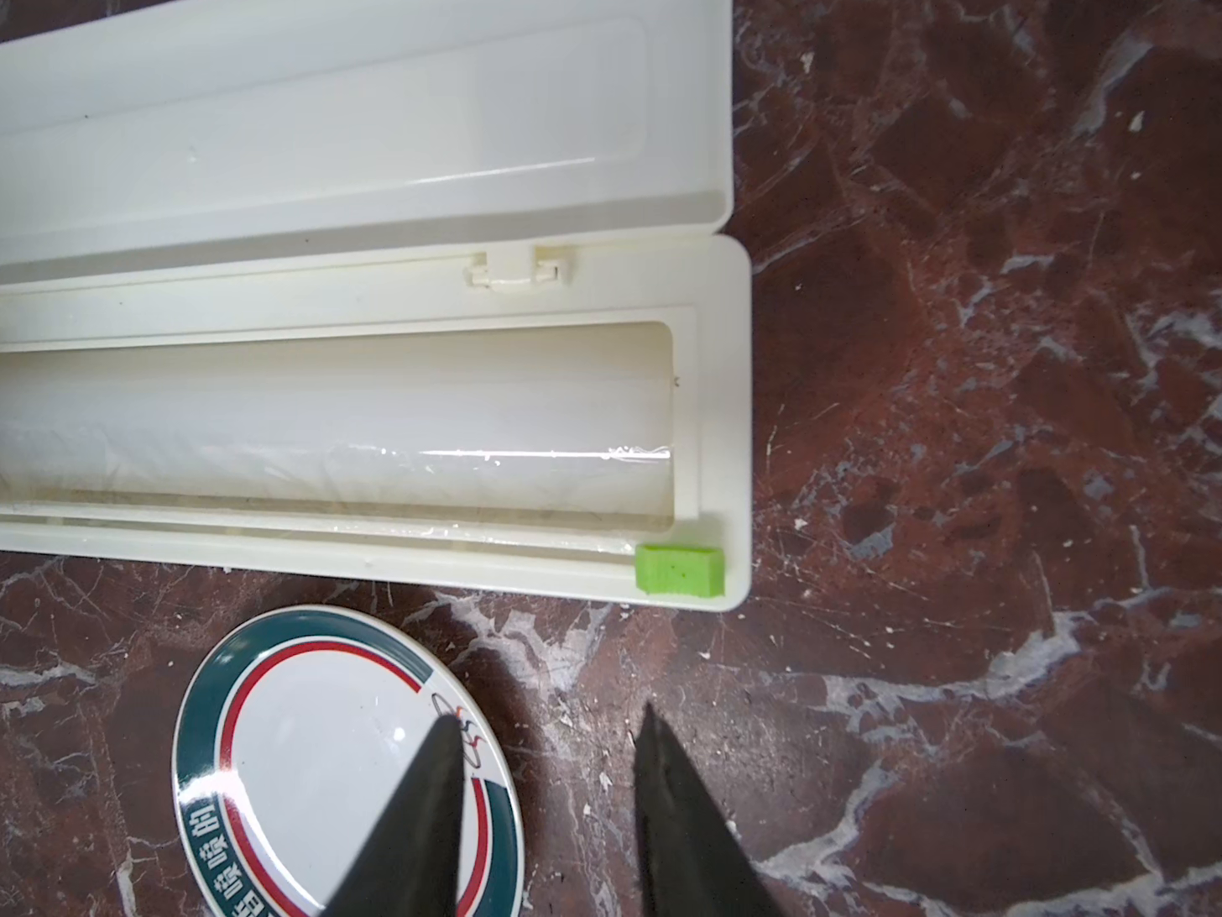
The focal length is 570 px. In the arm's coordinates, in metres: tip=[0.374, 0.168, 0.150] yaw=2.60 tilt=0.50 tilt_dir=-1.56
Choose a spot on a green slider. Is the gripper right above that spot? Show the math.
Green slider: at (681, 570)
Where the gripper would land: (613, 602)
Error right in the picture ≈ 0.019 m
Error up in the picture ≈ 0.013 m
Picture right, in the arm's axes = (cos(yaw), sin(yaw)) = (cos(2.60), sin(2.60)) = (-0.857, 0.516)
Picture up, in the arm's axes = (-sin(yaw), cos(yaw)) = (-0.516, -0.857)
Move = error right · picture right + error up · picture up = 0.019 · (-0.857, 0.516) + 0.013 · (-0.516, -0.857) = (-0.023, -0.001) m
Goal = tip + move = (0.374, 0.168) + (-0.023, -0.001) = (0.351, 0.167) m
Distance to move = √((-0.023)² + (-0.001)²) = 0.023 m
Lined up (within 0.02 m)? 0.023 ≥ 0.02, so no
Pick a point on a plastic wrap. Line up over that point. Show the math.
Plastic wrap: at (324, 452)
Where the gripper would land: (613, 602)
Error right in the picture ≈ -0.097 m
Error up in the picture ≈ 0.035 m
Picture right, in the arm's axes = (cos(yaw), sin(yaw)) = (cos(2.60), sin(2.60)) = (-0.857, 0.516)
Picture up, in the arm's axes = (-sin(yaw), cos(yaw)) = (-0.516, -0.857)
Move = error right · picture right + error up · picture up = -0.097 · (-0.857, 0.516) + 0.035 · (-0.516, -0.857) = (0.065, -0.080) m
Goal = tip + move = (0.374, 0.168) + (0.065, -0.080) = (0.439, 0.088) m
Distance to move = √(0.065² + (-0.080)²) = 0.103 m
Lined up to begin with (within 0.02 m)? 0.103 ≥ 0.02, so no
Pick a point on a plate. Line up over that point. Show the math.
Plate: at (333, 763)
Where the gripper would land: (613, 602)
Error right in the picture ≈ -0.145 m
Error up in the picture ≈ -0.113 m
Picture right, in the arm's axes = (cos(yaw), sin(yaw)) = (cos(2.60), sin(2.60)) = (-0.857, 0.516)
Picture up, in the arm's axes = (-sin(yaw), cos(yaw)) = (-0.516, -0.857)
Move = error right · picture right + error up · picture up = -0.145 · (-0.857, 0.516) + (-0.113) · (-0.516, -0.857) = (0.183, 0.022) m
Goal = tip + move = (0.374, 0.168) + (0.183, 0.022) = (0.557, 0.190) m
Distance to move = √(0.183² + 0.022²) = 0.184 m
Lined up to begin with (within 0.02 m)? 0.184 ≥ 0.02, so no
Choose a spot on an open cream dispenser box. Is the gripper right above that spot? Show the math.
Open cream dispenser box: at (283, 128)
Where the gripper would land: (613, 602)
Error right in the picture ≈ -0.104 m
Error up in the picture ≈ 0.130 m
Picture right, in the arm's axes = (cos(yaw), sin(yaw)) = (cos(2.60), sin(2.60)) = (-0.857, 0.516)
Picture up, in the arm's axes = (-sin(yaw), cos(yaw)) = (-0.516, -0.857)
Move = error right · picture right + error up · picture up = -0.104 · (-0.857, 0.516) + 0.130 · (-0.516, -0.857) = (0.022, -0.165) m
Goal = tip + move = (0.374, 0.168) + (0.022, -0.165) = (0.396, 0.003) m
Distance to move = √(0.022² + (-0.165)²) = 0.166 m
Lined up (within 0.02 m)? 0.166 ≥ 0.02, so no
